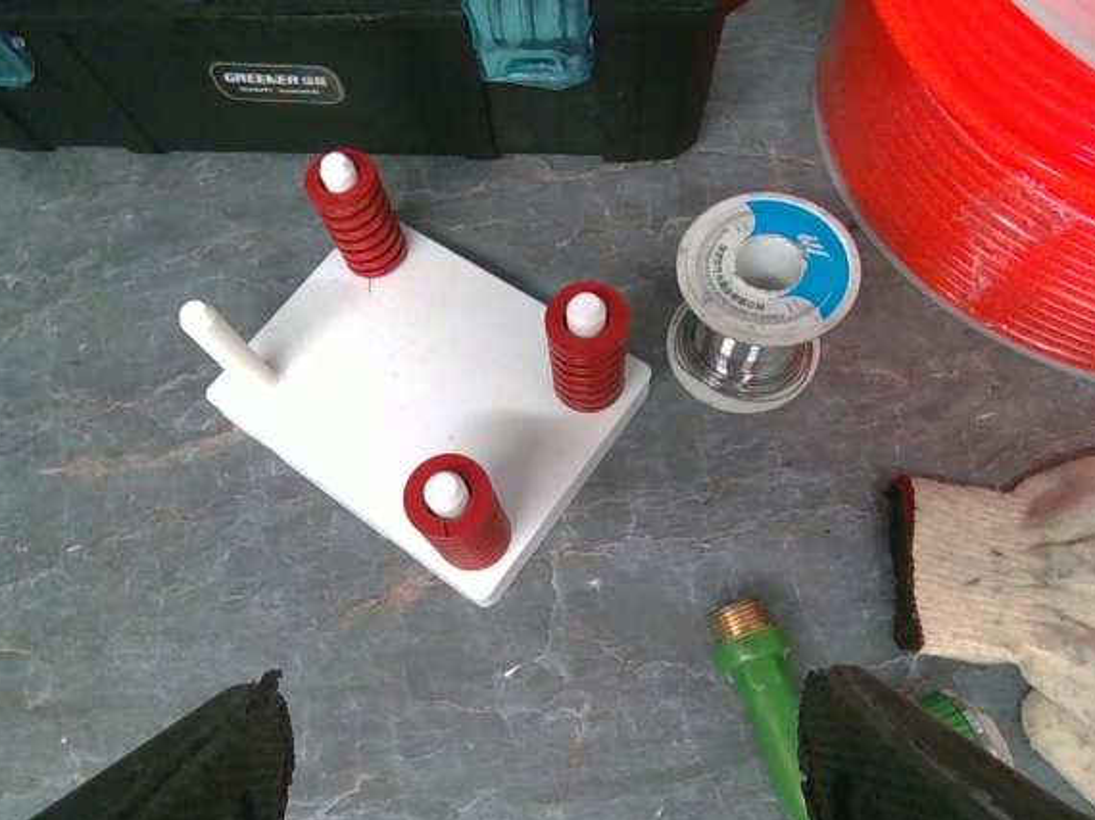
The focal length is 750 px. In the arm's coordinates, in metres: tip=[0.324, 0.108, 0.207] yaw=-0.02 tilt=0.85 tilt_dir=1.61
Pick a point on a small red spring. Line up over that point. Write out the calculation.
Small red spring: pixel (588, 363)
Where the gripper would land: (568, 743)
Gap right in the picture ≈ 0.011 m
Gap up in the picture ≈ 0.126 m
Picture right, in the arm's axes = (cos(yaw), sin(yaw)) = (cos(-0.02), sin(-0.02)) = (1.000, -0.020)
Picture up, in the arm's axes = (-sin(yaw), cos(yaw)) = (0.020, 1.000)
Move = gap right * picture right + gap up * picture up = 0.011 * (1.000, -0.020) + 0.126 * (0.020, 1.000) = (0.014, 0.126) m
Target = tip + move = (0.324, 0.108) + (0.014, 0.126) = (0.338, 0.234) m
Length of the move = sqrt(0.014^2 + 0.126^2) = 0.127 m
Lined up before moving (within 0.02 m)? 0.127 >= 0.02, so no
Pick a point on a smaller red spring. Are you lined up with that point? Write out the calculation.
Smaller red spring: pixel (358, 216)
Where the gripper would land: (568, 743)
Gap right in the picture ≈ -0.079 m
Gap up in the picture ≈ 0.198 m
Picture right, in the arm's axes = (cos(yaw), sin(yaw)) = (cos(-0.02), sin(-0.02)) = (1.000, -0.020)
Picture up, in the arm's axes = (-sin(yaw), cos(yaw)) = (0.020, 1.000)
Move = gap right * picture right + gap up * picture up = -0.079 * (1.000, -0.020) + 0.198 * (0.020, 1.000) = (-0.075, 0.200) m
Target = tip + move = (0.324, 0.108) + (-0.075, 0.200) = (0.249, 0.308) m
Length of the move = sqrt((-0.075)^2 + 0.200^2) = 0.214 m
Lined up (within 0.02 m)? 0.214 >= 0.02, so no
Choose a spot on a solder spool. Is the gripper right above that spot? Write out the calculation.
Solder spool: pixel (767, 264)
Where the gripper would land: (568, 743)
Gap right in the picture ≈ 0.078 m
Gap up in the picture ≈ 0.164 m
Picture right, in the arm's axes = (cos(yaw), sin(yaw)) = (cos(-0.02), sin(-0.02)) = (1.000, -0.020)
Picture up, in the arm's axes = (-sin(yaw), cos(yaw)) = (0.020, 1.000)
Move = gap right * picture right + gap up * picture up = 0.078 * (1.000, -0.020) + 0.164 * (0.020, 1.000) = (0.081, 0.162) m
Target = tip + move = (0.324, 0.108) + (0.081, 0.162) = (0.405, 0.270) m
Length of the move = sqrt(0.081^2 + 0.162^2) = 0.181 m
Lined up (within 0.02 m)? 0.181 >= 0.02, so no
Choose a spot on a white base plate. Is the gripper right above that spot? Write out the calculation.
White base plate: pixel (417, 363)
Where the gripper would land: (568, 743)
Gap right in the picture ≈ -0.061 m
Gap up in the picture ≈ 0.154 m
Picture right, in the arm's axes = (cos(yaw), sin(yaw)) = (cos(-0.02), sin(-0.02)) = (1.000, -0.020)
Picture up, in the arm's axes = (-sin(yaw), cos(yaw)) = (0.020, 1.000)
Move = gap right * picture right + gap up * picture up = -0.061 * (1.000, -0.020) + 0.154 * (0.020, 1.000) = (-0.058, 0.155) m
Target = tip + move = (0.324, 0.108) + (-0.058, 0.155) = (0.266, 0.263) m
Length of the move = sqrt((-0.058)^2 + 0.155^2) = 0.165 m
Lined up (within 0.02 m)? 0.165 >= 0.02, so no
